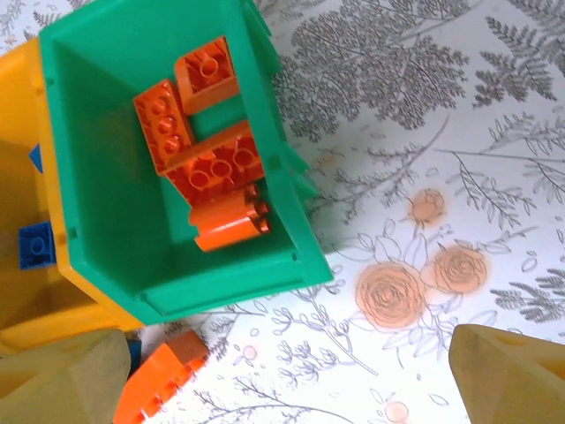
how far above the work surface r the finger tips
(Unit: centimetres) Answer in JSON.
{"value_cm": 12.2}
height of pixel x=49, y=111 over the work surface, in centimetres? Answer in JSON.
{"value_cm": 7.9}
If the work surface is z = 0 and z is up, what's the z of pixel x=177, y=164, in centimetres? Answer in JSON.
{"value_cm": 3.6}
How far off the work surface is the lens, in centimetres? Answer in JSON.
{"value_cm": 21.5}
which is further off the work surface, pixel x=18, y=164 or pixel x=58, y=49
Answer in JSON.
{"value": "pixel x=58, y=49"}
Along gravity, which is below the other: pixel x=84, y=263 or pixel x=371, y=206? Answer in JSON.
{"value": "pixel x=371, y=206"}
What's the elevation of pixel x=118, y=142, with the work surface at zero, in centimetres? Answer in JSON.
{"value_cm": 4.2}
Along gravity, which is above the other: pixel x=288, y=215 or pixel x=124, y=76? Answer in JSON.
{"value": "pixel x=288, y=215"}
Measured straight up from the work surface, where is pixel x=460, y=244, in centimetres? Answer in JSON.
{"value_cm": 0.0}
